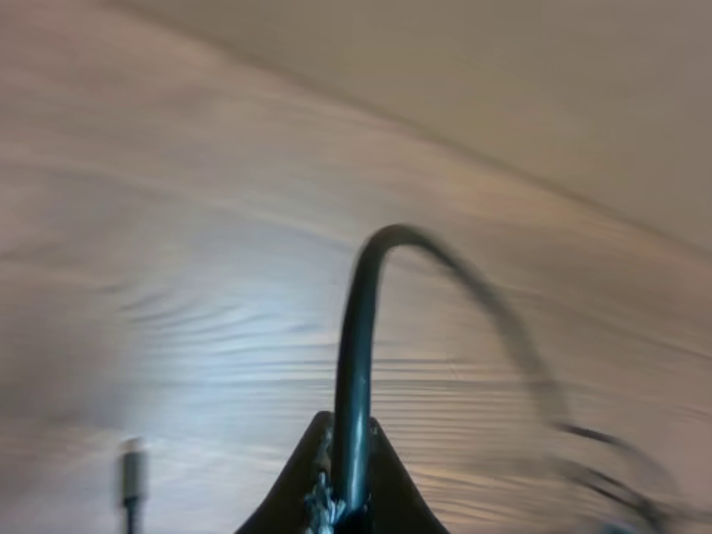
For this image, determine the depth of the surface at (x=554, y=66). ~454 millimeters.
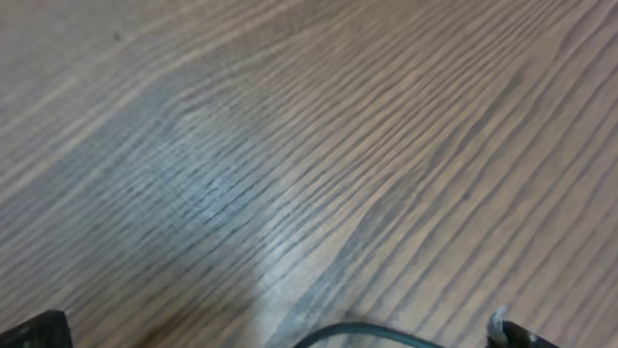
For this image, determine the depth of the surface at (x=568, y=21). ~245 millimeters.
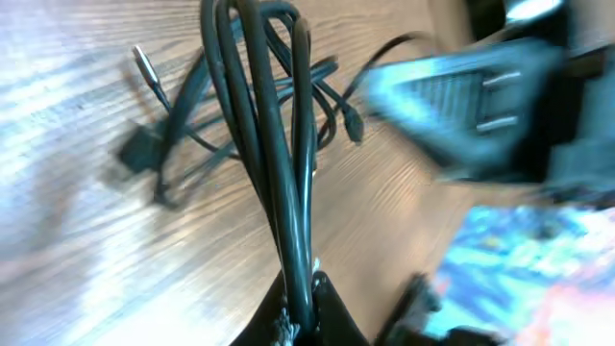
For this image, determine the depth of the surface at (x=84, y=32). ~243 millimeters.
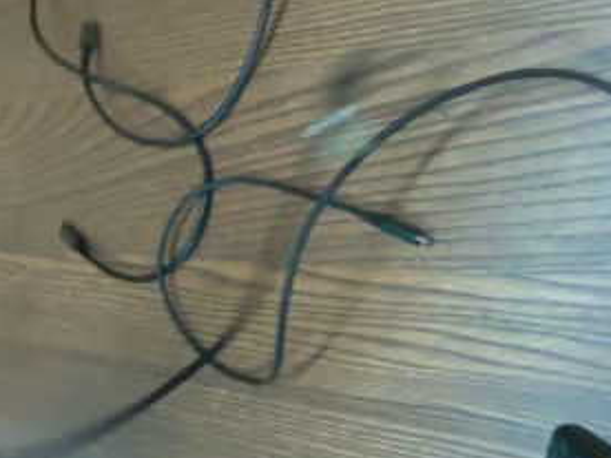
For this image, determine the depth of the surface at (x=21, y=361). ~574 millimeters.
